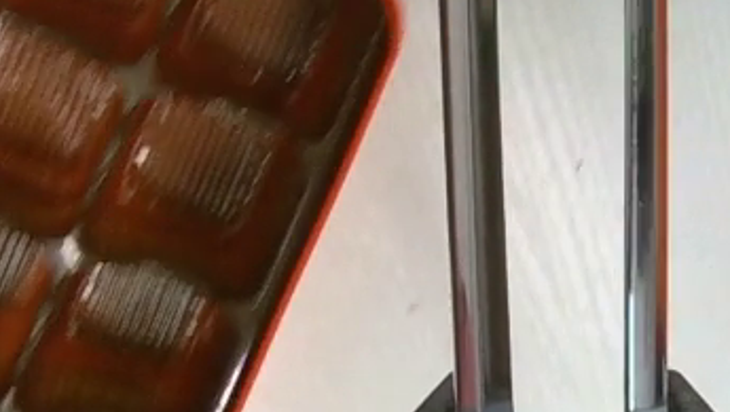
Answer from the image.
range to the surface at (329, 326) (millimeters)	290
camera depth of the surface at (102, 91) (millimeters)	236
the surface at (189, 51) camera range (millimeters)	236
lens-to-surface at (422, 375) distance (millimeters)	299
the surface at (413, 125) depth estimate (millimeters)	279
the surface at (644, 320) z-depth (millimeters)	109
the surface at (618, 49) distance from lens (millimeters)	281
